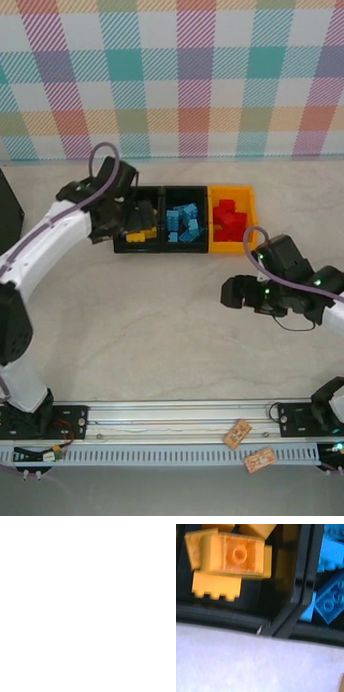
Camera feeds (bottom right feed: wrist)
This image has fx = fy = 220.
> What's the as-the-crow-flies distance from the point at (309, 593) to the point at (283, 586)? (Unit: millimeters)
Around 25 millimeters, point to point.
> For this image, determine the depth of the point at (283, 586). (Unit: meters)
Looks like 0.205 meters.
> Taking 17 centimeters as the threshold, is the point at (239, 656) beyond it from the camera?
yes
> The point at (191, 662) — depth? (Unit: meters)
It's about 0.236 meters away.
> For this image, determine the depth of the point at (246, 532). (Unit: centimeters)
It's 24.0 centimeters away.
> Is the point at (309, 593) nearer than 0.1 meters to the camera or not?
no
